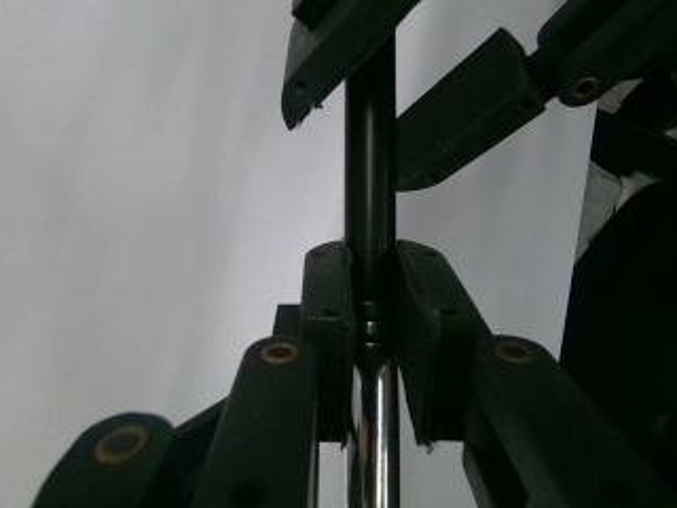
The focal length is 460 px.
- Estimate how far the surface at (242,64) lies from the surface at (654,200) in the physical scene. Tell me briefly.
- That's roughly 33.9 centimetres.
- the camera and the slim black pen located at (369,159) less than 6 centimetres apart?
- No
- Give an estimate of the distance between the surface at (381,238) and the slim black pen located at (369,159). Tell me briefly.
- 1.5 centimetres
- In three-dimensional space, how far apart are the surface at (631,159) and the surface at (166,121)? Tell me briefly.
- They're about 43.7 centimetres apart.
- Can you tell me which is farther away, the surface at (438,413) or the surface at (56,79)? Tell me briefly.
- The surface at (56,79) is farther.
